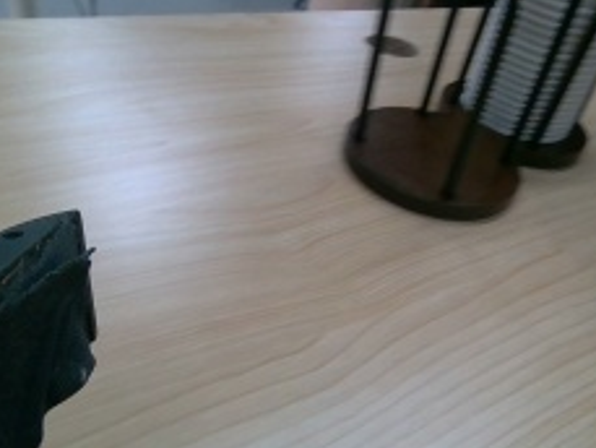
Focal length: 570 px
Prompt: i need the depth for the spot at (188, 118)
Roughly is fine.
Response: ~35 cm

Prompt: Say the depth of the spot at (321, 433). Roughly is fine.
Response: ~19 cm

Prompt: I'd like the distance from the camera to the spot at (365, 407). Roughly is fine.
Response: ~20 cm

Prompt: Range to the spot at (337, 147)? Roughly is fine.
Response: ~35 cm

